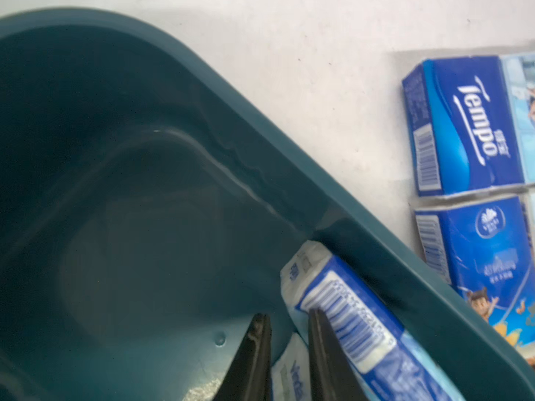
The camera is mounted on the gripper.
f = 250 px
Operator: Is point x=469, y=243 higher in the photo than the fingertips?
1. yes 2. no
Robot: 1
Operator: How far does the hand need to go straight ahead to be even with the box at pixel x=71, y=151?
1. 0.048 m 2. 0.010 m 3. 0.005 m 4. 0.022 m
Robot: 1
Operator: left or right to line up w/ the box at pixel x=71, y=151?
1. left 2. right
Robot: 1
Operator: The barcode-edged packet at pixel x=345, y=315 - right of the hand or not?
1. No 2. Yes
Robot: 2
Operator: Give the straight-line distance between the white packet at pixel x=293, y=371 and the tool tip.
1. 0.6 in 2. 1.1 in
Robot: 2
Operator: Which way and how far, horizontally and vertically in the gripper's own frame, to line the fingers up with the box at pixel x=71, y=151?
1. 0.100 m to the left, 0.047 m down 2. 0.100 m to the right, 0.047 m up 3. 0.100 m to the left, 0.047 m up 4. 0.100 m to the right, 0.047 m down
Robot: 3
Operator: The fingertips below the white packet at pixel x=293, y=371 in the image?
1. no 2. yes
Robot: 1
